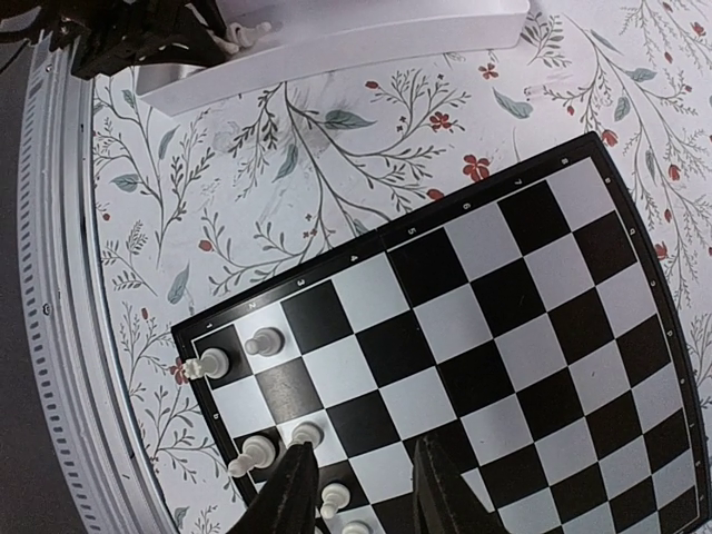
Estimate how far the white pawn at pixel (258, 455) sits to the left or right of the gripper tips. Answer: Left 56 millimeters.
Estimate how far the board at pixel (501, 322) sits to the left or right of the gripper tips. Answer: Right 72 millimeters.
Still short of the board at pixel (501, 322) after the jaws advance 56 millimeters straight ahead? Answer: Yes.
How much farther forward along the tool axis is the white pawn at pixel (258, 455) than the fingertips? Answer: 63 millimeters.
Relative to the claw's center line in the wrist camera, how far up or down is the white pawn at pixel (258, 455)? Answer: Down 88 millimeters.
